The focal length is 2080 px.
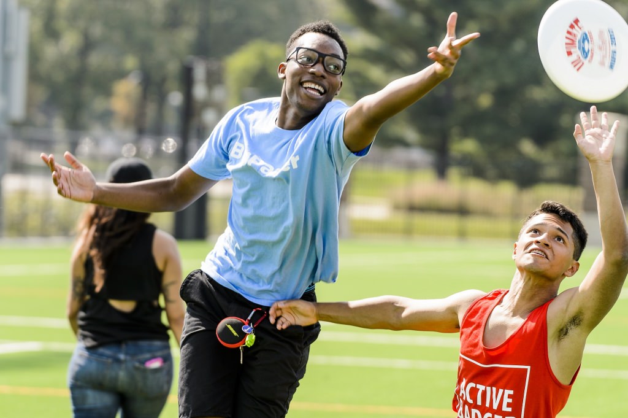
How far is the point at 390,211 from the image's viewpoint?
76.6 m

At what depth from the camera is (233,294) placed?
978 centimetres

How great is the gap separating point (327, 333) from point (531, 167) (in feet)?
155

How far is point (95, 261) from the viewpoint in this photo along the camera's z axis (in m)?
12.2

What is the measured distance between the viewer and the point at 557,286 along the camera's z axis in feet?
30.7

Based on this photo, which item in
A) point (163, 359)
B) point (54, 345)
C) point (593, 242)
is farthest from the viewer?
point (593, 242)

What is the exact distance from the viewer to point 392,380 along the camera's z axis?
1972 centimetres

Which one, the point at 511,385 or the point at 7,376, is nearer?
the point at 511,385

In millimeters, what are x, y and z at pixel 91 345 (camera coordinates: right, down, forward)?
(-1274, 780, 11898)

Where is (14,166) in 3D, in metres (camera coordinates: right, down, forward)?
(-9.16, -1.29, 63.47)

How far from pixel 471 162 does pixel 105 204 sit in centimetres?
5876

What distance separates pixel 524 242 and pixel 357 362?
39.7 ft

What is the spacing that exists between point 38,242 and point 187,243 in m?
3.50

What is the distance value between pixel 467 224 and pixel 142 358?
60.1m

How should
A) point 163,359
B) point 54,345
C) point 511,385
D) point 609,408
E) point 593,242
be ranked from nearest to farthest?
point 511,385 → point 163,359 → point 609,408 → point 54,345 → point 593,242

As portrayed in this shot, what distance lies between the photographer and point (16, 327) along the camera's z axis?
80.8 feet

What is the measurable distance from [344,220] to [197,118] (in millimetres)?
8608

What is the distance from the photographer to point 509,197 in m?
74.5

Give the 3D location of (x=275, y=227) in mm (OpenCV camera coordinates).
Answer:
(-174, 83, 9422)

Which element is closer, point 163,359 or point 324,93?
point 324,93

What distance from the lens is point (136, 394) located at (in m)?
11.9

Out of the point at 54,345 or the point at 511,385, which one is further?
the point at 54,345

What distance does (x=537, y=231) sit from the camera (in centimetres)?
924
